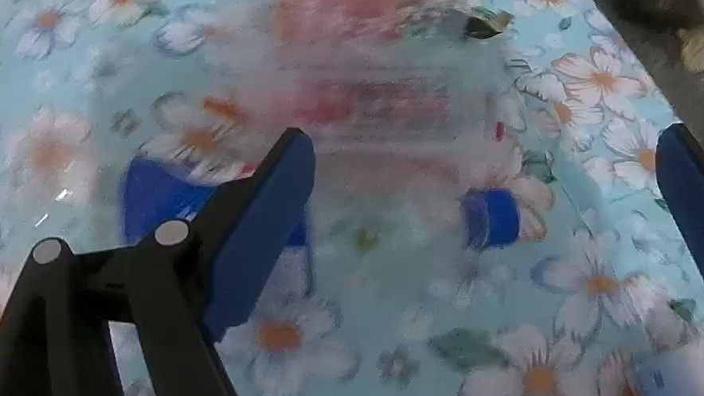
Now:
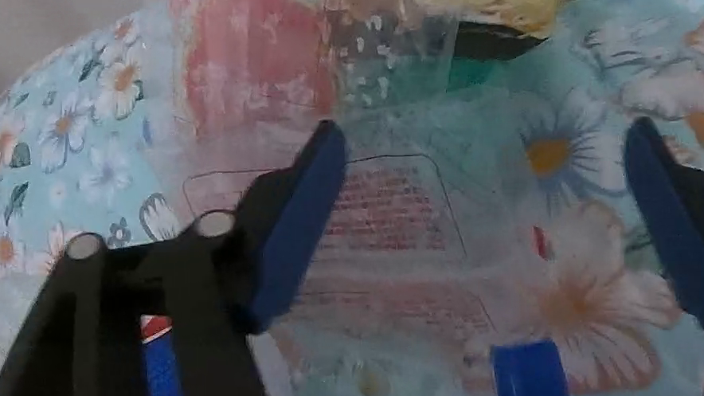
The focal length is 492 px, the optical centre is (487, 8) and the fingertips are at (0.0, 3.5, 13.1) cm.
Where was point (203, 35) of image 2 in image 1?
out of view
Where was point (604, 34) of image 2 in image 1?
[506, 48]
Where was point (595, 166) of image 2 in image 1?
[504, 114]
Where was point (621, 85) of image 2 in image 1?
[516, 77]
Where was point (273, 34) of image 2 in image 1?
out of view
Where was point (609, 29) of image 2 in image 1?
[508, 46]
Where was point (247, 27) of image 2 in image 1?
out of view
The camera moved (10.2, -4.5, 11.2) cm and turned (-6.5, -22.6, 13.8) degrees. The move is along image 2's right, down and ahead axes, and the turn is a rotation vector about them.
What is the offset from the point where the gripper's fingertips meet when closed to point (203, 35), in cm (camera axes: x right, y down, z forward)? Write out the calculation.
Same point in image 1: out of view, so can't triangulate
Depth ≈ 15.3 cm
Right of the camera ≈ -10.1 cm
Down from the camera ≈ 1.0 cm
Offset = (right, down, depth) - fingertips = (-10.1, 1.0, 15.3) - (0.0, 3.5, 13.1) = (-10.1, -2.5, 2.2) cm
Would closing now pinch that exact spot? no
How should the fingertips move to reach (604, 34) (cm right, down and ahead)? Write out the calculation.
Same point in image 1: (506, 48)
Lens distortion: small
With the camera's turn undone = (506, 48) rotated by (6.5, 22.6, -13.8) degrees = (716, -38)
Disparity in x = 716 - 604 = 112 px
Pixels from centre = 716 - 487 = 229 px
Depth = (focal length · move right - pixels from centre · move ahead) / disparity = (492 · 10.2 - 229 · 11.2) / 112 = (5018.4 - 2564.8) / 112 = 2453.6 / 112 = 21.9 cm
Right of the camera = (x - centre x) · depth / focal length = (604 - 487) · 21.9 / 492 = 5.2 cm
Down from the camera = (y - centre y) · depth / focal length = (34 - 8) · 21.9 / 492 = 1.2 cm
Offset = (right, down, depth) - fingertips = (5.2, 1.2, 21.9) - (0.0, 3.5, 13.1) = (5.2, -2.3, 8.8) cm
Would closing now pinch that exact spot? no
